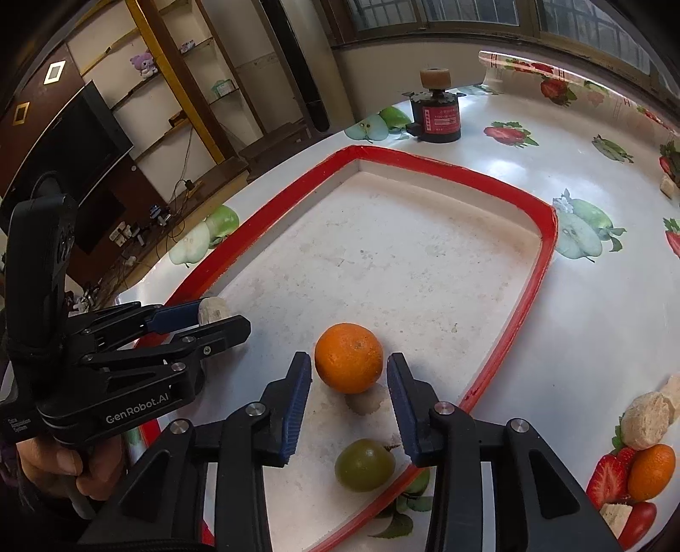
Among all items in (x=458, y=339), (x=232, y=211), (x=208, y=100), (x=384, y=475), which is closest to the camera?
(x=384, y=475)

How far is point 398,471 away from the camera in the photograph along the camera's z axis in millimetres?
106

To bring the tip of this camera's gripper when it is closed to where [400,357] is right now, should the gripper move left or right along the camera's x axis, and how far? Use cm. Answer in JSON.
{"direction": "right", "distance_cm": 2.3}

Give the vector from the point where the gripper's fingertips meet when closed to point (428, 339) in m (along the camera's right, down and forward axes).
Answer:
(0.045, -0.010, 0.012)

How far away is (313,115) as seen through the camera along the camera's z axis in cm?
153.1

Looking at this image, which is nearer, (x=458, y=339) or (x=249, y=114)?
(x=458, y=339)

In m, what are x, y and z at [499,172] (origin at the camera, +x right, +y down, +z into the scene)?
(0.150, -0.119, 0.206)

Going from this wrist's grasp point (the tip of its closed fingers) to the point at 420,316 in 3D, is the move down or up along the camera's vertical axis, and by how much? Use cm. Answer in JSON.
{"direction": "up", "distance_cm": 2.2}

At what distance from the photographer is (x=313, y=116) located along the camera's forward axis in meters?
1.536

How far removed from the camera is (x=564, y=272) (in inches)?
5.33

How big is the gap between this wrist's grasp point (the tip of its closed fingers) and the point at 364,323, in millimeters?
35

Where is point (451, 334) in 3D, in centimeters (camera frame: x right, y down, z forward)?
(5.9, 2.4, 13.9)

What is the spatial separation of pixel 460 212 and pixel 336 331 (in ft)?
0.456

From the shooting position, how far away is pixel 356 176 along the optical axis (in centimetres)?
25.1

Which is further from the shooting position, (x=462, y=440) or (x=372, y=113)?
(x=372, y=113)

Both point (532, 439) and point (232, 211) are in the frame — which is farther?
point (232, 211)

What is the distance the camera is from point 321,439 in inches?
4.96

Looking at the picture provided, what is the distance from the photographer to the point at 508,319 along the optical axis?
0.434 feet

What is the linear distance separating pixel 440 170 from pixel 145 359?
237 millimetres

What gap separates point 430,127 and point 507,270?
20.1 cm

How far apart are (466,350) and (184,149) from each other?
2.104 m

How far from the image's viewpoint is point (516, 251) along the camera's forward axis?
6.05 inches

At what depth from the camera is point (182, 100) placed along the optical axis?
1.136 meters

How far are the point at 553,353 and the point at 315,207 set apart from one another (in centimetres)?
22.5

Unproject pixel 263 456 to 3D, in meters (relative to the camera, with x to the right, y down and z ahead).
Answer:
(-0.025, 0.048, 0.063)

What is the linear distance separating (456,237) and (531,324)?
81 mm

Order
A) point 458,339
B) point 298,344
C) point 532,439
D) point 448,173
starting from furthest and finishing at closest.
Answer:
point 448,173, point 298,344, point 458,339, point 532,439
